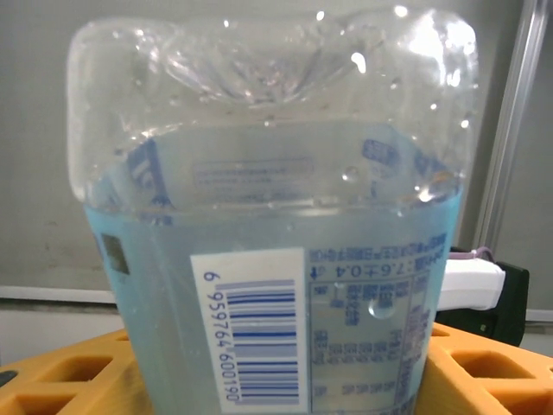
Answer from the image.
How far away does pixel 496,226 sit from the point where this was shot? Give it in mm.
733 mm
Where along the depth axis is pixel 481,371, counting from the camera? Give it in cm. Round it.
7 cm
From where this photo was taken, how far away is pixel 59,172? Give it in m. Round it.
0.70 m
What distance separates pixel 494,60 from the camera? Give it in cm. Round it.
68 cm
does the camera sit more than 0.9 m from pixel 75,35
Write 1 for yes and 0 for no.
0
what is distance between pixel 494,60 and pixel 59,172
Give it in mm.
914 mm
